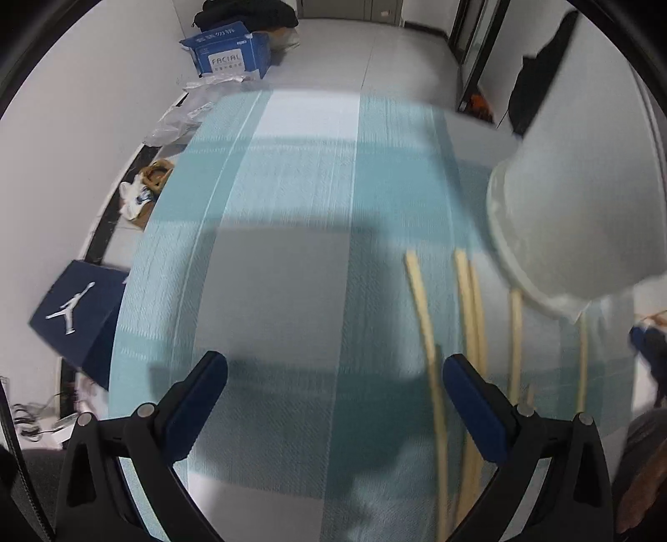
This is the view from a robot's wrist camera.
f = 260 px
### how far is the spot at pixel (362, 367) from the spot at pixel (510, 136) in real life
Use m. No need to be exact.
0.24 metres.

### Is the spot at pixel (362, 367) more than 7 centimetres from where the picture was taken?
Yes.

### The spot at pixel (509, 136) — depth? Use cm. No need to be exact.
17 centimetres.

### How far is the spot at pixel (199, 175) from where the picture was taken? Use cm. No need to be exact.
15 centimetres.

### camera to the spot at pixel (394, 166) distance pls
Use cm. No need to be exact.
15 centimetres.

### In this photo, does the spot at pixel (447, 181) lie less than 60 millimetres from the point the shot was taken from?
No.

